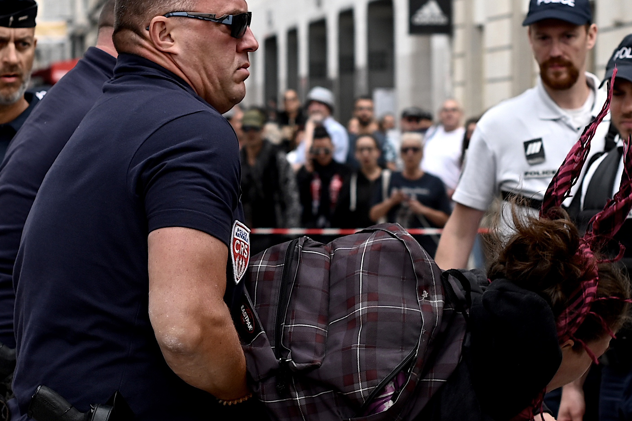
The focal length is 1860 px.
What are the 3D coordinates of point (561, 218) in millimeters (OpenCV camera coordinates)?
(427, 14, 3220)

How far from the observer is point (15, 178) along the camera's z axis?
13.3ft

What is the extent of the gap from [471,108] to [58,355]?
28577mm

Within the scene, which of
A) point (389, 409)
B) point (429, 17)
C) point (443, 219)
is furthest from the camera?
point (429, 17)

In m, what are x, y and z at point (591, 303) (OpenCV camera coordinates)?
(0.47, 0.16, 3.14)

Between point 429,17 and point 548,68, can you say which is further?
point 429,17

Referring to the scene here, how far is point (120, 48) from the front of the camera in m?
3.42

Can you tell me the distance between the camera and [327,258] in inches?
125

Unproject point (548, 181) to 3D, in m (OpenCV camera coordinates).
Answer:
(0.73, -0.09, 5.82)

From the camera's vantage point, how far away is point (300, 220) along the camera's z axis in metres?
15.6

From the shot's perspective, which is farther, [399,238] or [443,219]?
[443,219]

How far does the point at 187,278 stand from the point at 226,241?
0.35 feet

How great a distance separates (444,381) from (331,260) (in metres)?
0.30

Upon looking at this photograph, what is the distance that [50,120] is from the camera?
164 inches

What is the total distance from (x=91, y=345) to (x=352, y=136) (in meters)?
19.5

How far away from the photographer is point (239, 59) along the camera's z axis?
3.48 meters

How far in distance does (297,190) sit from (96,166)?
1212 cm

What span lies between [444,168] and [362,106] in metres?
2.20

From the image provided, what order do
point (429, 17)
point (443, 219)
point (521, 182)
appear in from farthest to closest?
point (429, 17)
point (443, 219)
point (521, 182)

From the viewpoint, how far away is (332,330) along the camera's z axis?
3.09 m

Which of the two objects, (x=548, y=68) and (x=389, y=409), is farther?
(x=548, y=68)

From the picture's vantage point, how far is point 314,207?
1581 centimetres

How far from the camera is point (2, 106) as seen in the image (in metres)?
5.31
